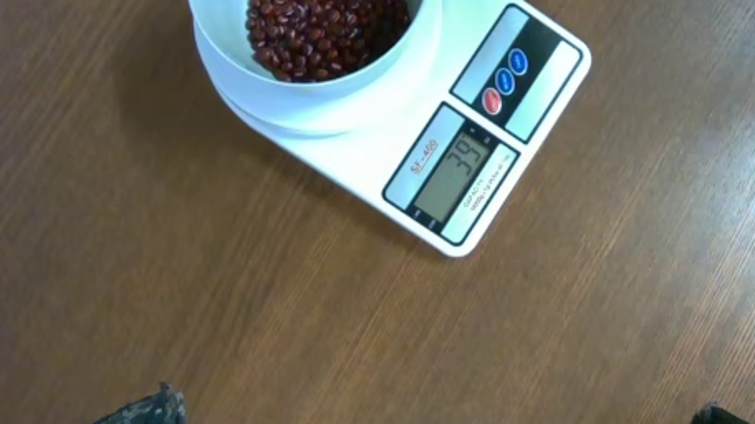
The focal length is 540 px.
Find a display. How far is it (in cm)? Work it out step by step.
Pixel: (462, 163)
Opposite edges: (428, 213), (476, 141)
Span in pixels = sqrt((476 - 428)**2 + (213 - 141)**2) = 87 px
Real span ~ 5.1 cm
Distance from the camera = focal length * real span / span in pixels = 540 * 5.1 / 87 = 31.7 cm
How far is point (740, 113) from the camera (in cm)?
33.5
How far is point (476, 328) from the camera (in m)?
0.323
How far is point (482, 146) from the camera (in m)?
0.317
